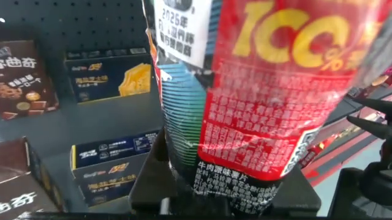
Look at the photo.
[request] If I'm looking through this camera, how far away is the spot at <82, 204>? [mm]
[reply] The spot at <82, 204> sits about 280 mm away.
